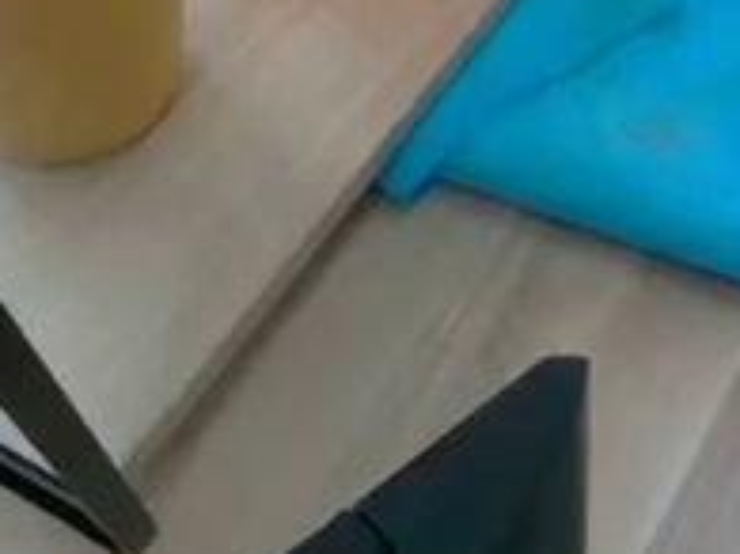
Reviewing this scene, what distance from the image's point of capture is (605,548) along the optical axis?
34.2cm

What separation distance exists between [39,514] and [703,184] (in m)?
0.208

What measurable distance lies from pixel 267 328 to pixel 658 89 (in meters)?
0.143

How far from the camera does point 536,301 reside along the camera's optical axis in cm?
37.7

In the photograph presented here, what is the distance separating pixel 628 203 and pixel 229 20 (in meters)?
0.129

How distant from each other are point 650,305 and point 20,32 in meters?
0.193

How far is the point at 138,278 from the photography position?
0.335 metres

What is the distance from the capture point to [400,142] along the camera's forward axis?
37.9cm

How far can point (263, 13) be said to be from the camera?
375mm

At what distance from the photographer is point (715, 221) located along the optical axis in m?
0.367

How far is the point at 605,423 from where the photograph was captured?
1.176 ft

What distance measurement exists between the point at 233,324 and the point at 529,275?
3.85 inches

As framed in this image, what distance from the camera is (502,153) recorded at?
0.381 meters

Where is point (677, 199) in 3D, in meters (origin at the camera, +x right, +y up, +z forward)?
(0.095, 0.024, 0.371)

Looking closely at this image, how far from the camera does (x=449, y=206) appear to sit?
39.4 cm

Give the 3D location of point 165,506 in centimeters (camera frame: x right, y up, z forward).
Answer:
(-5.2, -6.1, 35.4)

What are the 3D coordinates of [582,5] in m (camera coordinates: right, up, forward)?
(0.070, 0.090, 0.401)
